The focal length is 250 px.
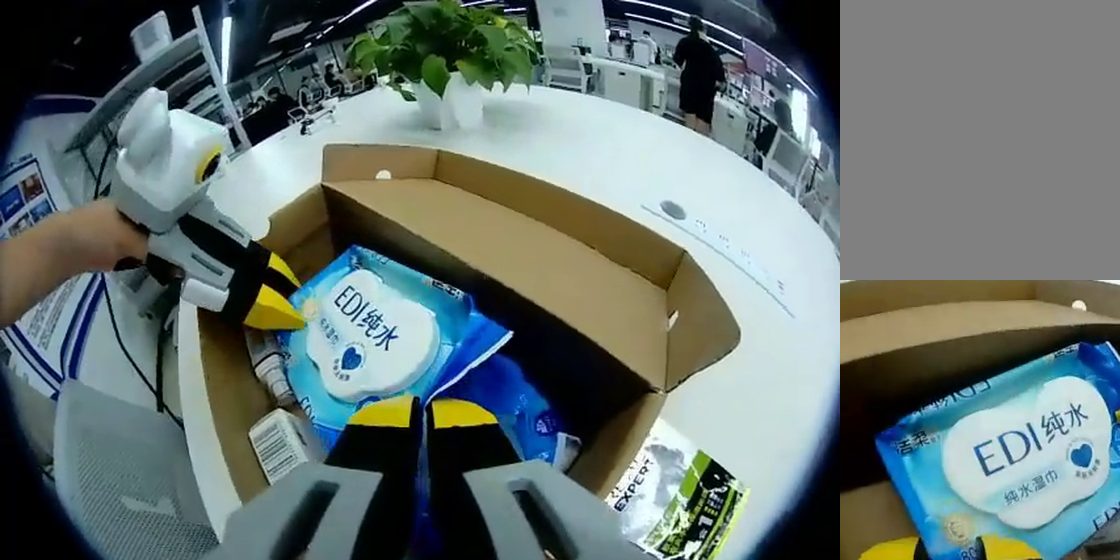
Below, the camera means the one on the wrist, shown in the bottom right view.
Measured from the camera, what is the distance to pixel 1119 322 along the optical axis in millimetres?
181

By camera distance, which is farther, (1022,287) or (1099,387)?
(1022,287)

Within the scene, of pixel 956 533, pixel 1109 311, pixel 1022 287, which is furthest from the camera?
pixel 1022 287

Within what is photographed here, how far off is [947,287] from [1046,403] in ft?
0.592

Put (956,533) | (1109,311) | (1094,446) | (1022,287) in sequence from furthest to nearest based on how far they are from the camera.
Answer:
1. (1022,287)
2. (1109,311)
3. (1094,446)
4. (956,533)

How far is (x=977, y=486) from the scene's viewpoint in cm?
12.7

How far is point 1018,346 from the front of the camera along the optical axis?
142mm

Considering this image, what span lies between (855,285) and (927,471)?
19.3 centimetres

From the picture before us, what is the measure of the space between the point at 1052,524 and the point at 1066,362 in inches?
4.01

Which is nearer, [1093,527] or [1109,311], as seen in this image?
[1093,527]

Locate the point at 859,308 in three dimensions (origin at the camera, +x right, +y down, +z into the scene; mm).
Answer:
(-115, -111, 205)

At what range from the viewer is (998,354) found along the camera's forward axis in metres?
0.139

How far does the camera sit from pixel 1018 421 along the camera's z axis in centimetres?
14.0

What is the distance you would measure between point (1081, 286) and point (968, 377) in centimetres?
20.4

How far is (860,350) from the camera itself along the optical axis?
10.2 cm

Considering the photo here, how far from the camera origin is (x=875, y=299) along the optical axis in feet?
0.685

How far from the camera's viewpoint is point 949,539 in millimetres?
115

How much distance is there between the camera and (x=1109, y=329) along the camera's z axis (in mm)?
176

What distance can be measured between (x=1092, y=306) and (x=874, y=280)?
0.229 meters

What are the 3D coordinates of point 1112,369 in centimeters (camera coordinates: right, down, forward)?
(9.4, -3.6, 15.5)

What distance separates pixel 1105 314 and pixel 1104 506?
193 millimetres

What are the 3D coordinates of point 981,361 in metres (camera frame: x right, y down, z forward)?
(0.001, -0.033, 0.137)

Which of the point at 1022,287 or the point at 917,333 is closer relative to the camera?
the point at 917,333
